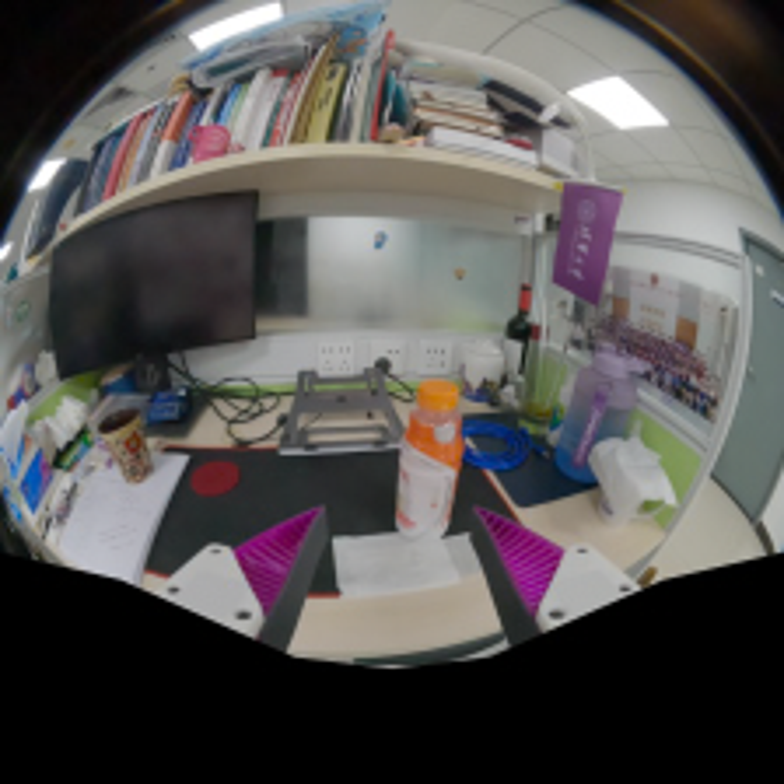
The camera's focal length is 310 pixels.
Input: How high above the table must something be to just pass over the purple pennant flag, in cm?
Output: 46.1 cm
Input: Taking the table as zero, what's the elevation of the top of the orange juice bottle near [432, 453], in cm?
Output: 19.4 cm
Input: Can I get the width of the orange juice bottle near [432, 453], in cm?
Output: 5.8 cm
